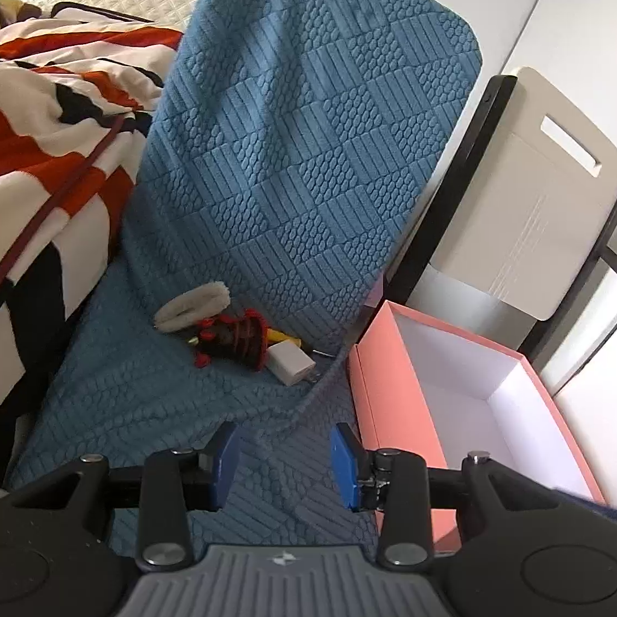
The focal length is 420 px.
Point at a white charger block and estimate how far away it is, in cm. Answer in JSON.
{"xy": [291, 364], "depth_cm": 56.5}
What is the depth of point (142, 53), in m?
0.77
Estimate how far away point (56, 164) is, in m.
0.36
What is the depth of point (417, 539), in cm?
6.5
